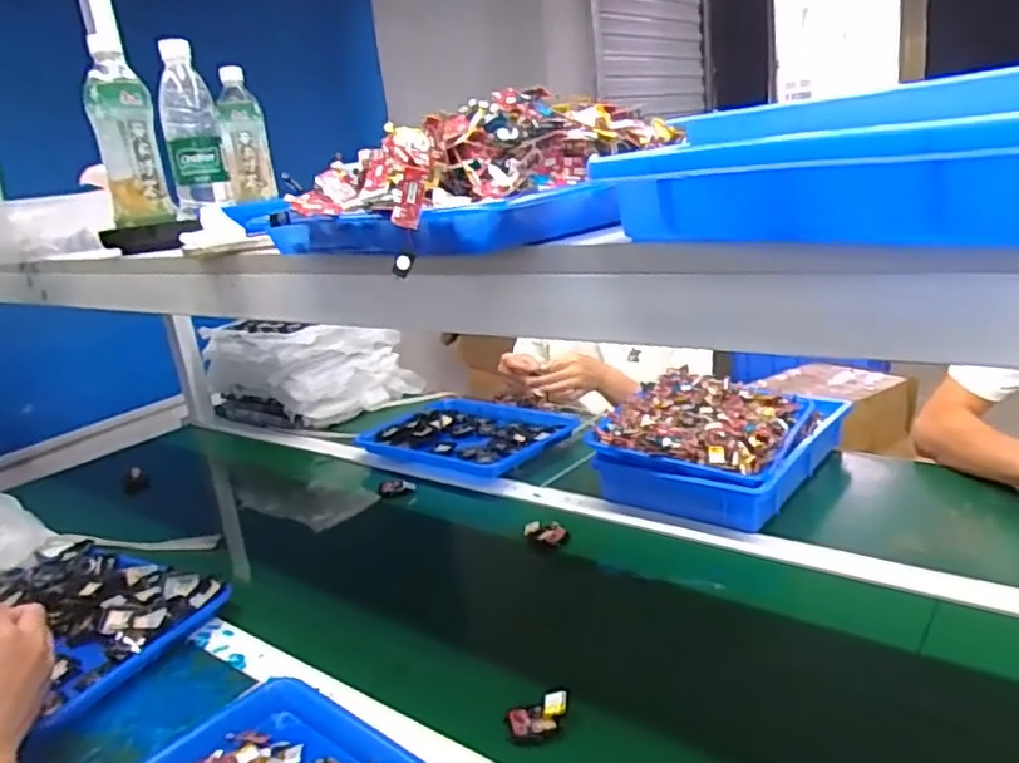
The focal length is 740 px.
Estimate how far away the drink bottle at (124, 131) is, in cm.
79.8
